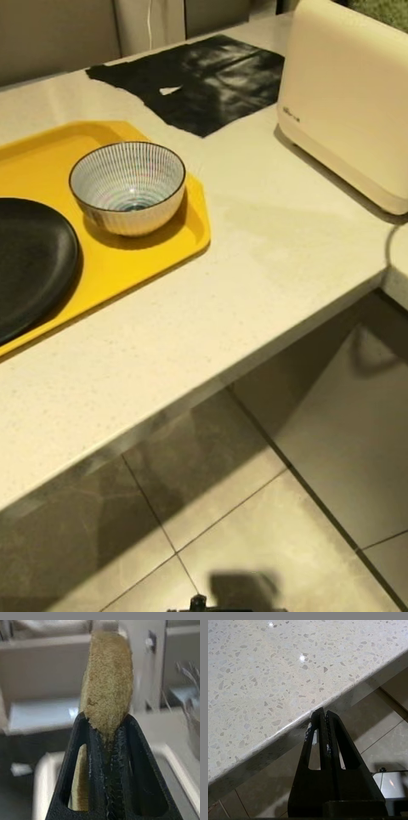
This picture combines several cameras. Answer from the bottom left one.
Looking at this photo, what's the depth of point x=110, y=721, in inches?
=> around 4.6 in
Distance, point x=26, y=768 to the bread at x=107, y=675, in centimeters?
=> around 41.7 cm
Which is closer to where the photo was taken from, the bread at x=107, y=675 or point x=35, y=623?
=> the bread at x=107, y=675
